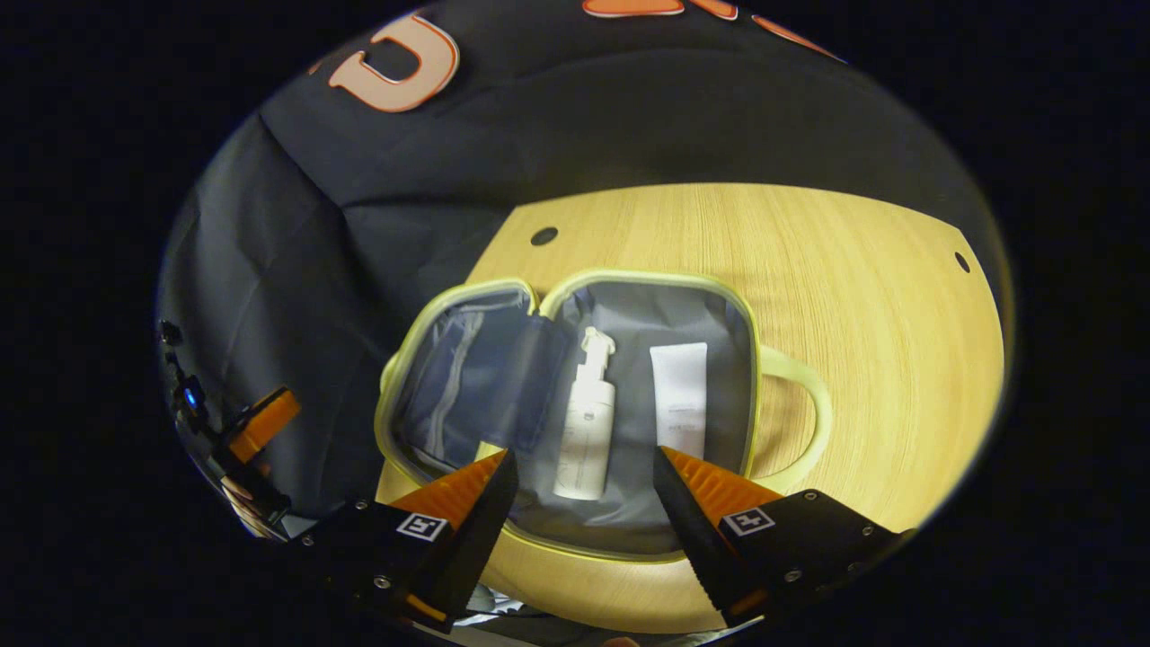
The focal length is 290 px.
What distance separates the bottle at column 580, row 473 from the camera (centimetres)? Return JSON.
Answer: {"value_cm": 21.8}
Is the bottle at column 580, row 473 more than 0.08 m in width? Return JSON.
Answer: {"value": false}
